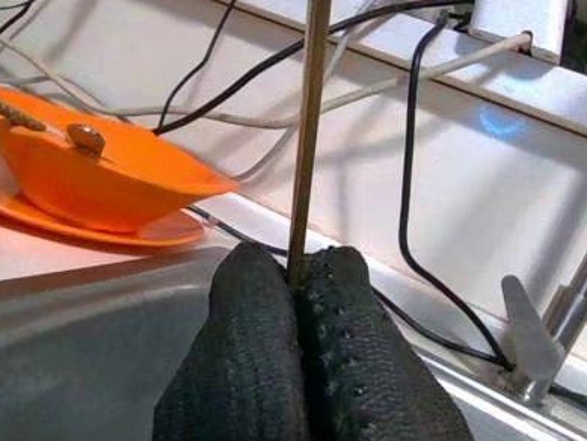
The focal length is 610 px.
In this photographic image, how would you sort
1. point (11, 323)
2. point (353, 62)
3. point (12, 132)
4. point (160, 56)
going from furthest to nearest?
1. point (160, 56)
2. point (353, 62)
3. point (12, 132)
4. point (11, 323)

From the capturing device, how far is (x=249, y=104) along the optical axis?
1.893 feet

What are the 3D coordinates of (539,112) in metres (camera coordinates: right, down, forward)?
(0.191, -0.084, 0.487)

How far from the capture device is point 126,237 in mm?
394

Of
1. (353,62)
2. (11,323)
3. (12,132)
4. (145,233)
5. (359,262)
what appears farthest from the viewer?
(353,62)

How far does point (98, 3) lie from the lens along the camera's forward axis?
638 millimetres

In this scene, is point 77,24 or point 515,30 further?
point 77,24

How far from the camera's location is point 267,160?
1.861ft

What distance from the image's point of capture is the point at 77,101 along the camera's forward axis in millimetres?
620

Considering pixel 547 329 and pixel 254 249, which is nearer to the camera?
pixel 254 249

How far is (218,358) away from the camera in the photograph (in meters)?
0.066

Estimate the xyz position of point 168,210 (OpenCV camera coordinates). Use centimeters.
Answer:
(-8.4, -0.6, 39.9)

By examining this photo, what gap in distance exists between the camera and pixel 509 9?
464 mm

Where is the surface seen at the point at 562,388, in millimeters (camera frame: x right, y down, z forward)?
(208, 131, 484)

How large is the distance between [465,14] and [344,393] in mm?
516

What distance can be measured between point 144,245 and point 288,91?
0.766ft

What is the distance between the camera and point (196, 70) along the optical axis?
557mm

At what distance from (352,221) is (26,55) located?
396 mm

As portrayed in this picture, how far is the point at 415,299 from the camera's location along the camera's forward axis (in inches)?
20.55

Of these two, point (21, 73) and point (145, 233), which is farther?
point (21, 73)

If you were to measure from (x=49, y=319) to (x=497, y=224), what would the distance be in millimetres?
373

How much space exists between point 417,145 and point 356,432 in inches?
19.45
